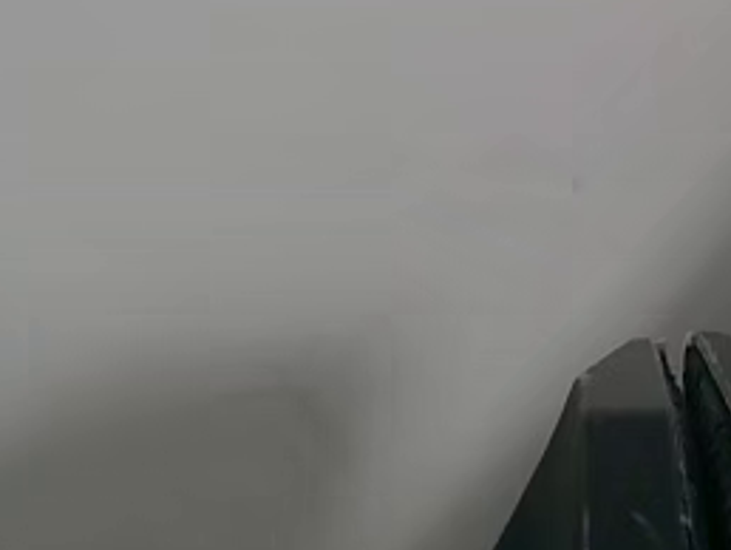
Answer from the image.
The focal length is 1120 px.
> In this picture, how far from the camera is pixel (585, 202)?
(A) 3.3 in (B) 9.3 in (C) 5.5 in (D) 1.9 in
(C) 5.5 in
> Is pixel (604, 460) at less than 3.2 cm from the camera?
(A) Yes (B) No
(B) No
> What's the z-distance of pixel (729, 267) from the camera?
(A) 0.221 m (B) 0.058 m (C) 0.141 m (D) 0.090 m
(C) 0.141 m
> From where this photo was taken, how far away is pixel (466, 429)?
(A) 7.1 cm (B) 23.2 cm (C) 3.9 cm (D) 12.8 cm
(D) 12.8 cm
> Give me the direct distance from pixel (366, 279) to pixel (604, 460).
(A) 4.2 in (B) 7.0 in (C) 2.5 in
(C) 2.5 in
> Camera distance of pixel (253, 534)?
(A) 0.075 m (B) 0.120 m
(B) 0.120 m
